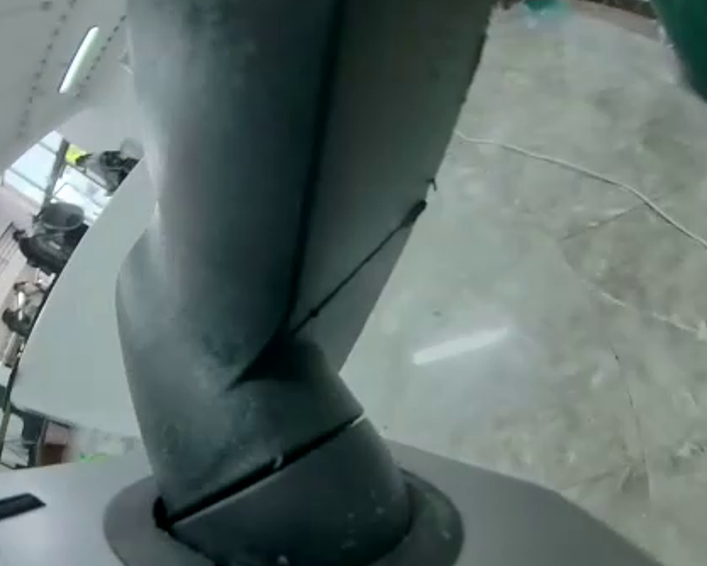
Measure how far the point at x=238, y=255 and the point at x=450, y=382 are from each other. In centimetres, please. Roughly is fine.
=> roughly 49cm
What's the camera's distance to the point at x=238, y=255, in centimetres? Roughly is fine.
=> roughly 5cm
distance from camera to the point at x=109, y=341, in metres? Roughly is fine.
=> roughly 0.53m
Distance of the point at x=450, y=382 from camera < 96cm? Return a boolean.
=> true
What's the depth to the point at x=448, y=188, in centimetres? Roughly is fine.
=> roughly 69cm
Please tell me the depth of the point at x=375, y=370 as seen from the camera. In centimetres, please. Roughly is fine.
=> roughly 54cm
